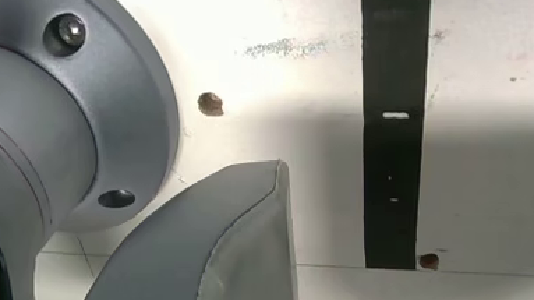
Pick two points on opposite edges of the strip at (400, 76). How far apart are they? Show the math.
Physical size ≈ 2.0 cm
Endpoints: (363, 76), (425, 76)
Size in the image = 425 - 363 = 62 px
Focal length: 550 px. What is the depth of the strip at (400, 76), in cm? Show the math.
Depth = focal length * physical size / size in the image = 550 * 2.0 / 62 = 17.7 cm
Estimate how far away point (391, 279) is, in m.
0.225
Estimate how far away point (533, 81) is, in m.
0.167
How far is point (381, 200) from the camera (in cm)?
20.2
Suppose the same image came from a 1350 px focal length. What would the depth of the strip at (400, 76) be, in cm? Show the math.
Depth = focal length * physical size / size in the image = 1350 * 2.0 / 62 = 43.5 cm
